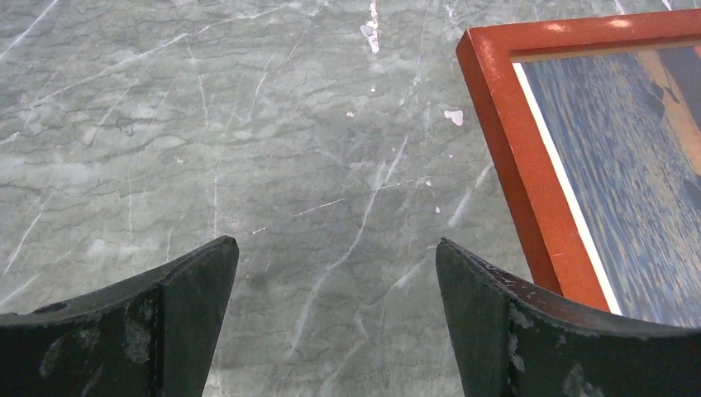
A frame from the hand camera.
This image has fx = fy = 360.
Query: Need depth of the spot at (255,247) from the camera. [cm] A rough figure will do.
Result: 18 cm
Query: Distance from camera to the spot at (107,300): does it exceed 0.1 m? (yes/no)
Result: No
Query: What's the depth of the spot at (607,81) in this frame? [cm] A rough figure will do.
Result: 22 cm
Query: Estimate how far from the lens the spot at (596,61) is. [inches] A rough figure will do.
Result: 9 in
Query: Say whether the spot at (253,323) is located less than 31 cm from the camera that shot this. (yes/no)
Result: Yes
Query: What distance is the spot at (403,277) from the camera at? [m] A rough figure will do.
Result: 0.18 m
